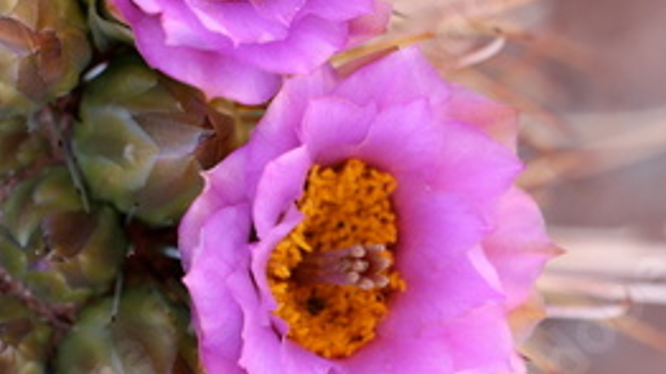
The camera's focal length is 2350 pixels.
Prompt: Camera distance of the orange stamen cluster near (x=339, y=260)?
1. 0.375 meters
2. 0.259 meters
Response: 2

